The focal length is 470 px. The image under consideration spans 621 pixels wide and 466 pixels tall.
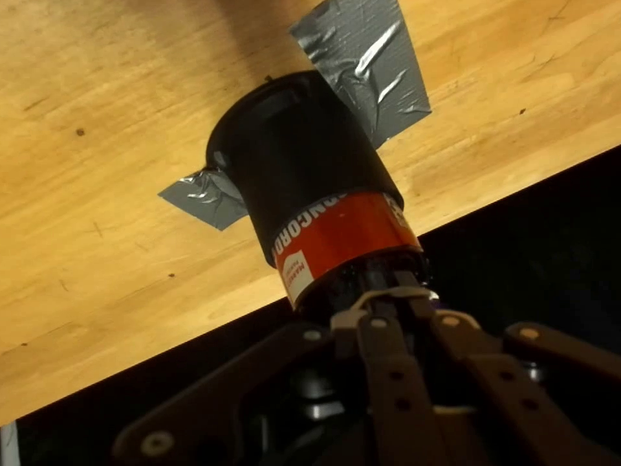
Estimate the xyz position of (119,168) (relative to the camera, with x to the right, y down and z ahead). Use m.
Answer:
(-0.101, -0.034, 0.250)

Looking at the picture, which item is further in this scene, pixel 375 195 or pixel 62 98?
pixel 375 195

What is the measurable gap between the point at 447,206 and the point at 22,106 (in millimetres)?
366

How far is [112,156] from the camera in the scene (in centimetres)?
24.0

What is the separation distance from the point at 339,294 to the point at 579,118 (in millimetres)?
316

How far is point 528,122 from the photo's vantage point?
14.84 inches

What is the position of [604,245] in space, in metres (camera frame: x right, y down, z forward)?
(0.386, 0.017, 0.631)

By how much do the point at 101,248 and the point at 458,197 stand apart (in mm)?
315

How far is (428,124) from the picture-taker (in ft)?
1.063

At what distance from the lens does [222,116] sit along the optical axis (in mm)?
244

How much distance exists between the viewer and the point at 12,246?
273 mm

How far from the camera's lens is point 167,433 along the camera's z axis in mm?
85

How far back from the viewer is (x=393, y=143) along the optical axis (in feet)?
1.081

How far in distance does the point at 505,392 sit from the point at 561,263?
625 millimetres

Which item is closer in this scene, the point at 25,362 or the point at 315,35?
the point at 315,35

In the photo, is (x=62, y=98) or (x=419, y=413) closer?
(x=419, y=413)

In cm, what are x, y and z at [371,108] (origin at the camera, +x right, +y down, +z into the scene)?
(3.6, -7.3, 28.0)

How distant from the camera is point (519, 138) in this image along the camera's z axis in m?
0.395

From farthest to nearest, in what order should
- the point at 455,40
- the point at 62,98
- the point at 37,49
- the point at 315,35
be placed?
the point at 455,40
the point at 315,35
the point at 62,98
the point at 37,49

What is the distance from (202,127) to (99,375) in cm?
37.6

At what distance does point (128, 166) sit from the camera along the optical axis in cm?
25.0

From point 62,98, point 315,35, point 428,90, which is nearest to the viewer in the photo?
point 62,98

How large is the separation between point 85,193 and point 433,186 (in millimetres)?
278
